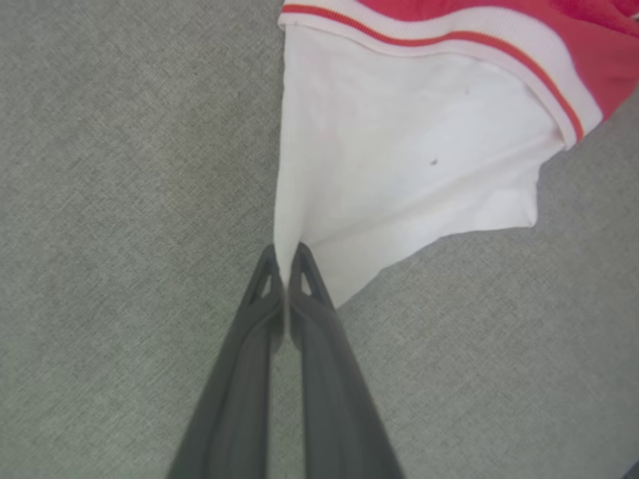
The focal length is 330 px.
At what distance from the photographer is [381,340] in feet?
0.516

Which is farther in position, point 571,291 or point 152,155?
point 571,291

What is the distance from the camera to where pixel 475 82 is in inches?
5.76

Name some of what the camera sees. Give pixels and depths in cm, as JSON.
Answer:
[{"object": "garment", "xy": [410, 153], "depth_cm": 14.9}]

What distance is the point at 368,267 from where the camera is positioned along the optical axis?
0.154 m

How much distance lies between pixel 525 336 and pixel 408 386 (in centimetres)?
6.5

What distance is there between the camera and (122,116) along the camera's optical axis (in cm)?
13.9

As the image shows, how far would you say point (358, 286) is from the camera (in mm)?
154

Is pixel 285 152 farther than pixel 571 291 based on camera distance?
No

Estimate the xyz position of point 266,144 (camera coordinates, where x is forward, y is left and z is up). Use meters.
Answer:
(0.145, 0.024, 0.043)

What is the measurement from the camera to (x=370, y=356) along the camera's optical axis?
15.7 centimetres

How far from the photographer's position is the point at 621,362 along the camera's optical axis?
0.183 metres

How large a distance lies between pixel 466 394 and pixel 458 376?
11mm

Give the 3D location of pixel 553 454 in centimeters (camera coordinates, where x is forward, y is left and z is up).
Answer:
(18.4, -13.1, -12.1)

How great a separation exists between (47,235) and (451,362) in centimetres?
20.0

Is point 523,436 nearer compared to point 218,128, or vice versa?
point 218,128

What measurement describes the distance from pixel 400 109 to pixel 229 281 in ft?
0.361

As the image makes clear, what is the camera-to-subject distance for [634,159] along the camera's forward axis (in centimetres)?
16.6
